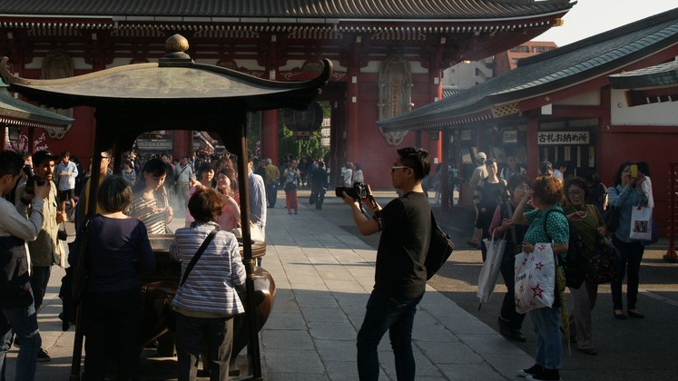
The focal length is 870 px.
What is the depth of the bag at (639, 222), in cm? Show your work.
Opposite edges: (643, 206), (640, 241)
Real span: about 35.5 cm
Span in the image = sqrt((643 - 640)^2 + (241 - 206)^2) = 35 px
Distance = focal length * real span / span in the image = 870 * 35.5 / 35 = 882.4 cm
